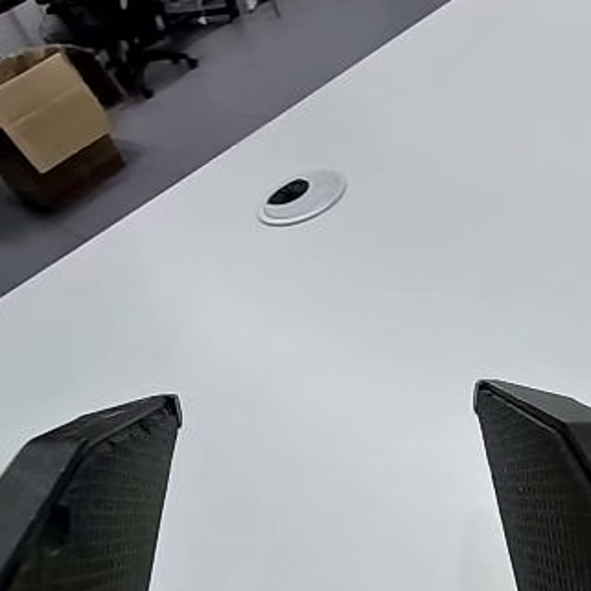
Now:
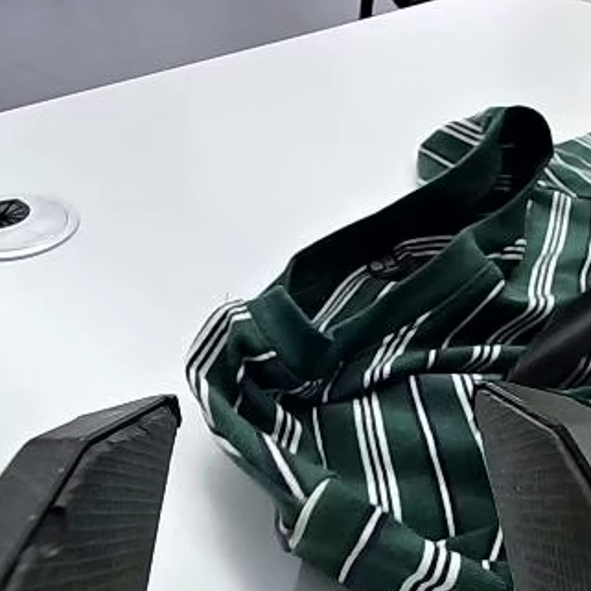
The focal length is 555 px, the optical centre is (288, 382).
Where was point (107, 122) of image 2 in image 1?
[348, 102]
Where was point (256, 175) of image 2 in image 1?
[495, 98]
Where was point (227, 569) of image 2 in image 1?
hidden
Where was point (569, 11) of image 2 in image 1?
out of view
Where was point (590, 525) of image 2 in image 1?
on the gripper
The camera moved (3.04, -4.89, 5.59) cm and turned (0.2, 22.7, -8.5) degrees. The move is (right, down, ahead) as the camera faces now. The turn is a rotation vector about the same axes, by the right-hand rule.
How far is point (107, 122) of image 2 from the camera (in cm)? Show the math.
Same point in image 1: (348, 102)
Lens distortion: small
With the camera's turn undone = (348, 102) rotated by (-0.2, -22.7, 8.5) degrees = (167, 94)
Parallax in x = 167 − 107 = 60 px
Pixels from centre = 167 − 288 = -121 px
Depth = (focal length × move right − pixels from centre × move ahead) / parallax = (555 × 3.04 − (-121) × 5.59) / 60 = (1687.2 − (-676.39)) / 60 = 2363.59 / 60 = 39.4 cm
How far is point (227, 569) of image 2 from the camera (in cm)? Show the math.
Same point in image 1: hidden, so can't triangulate
Depth by eye ≈ 18.1 cm
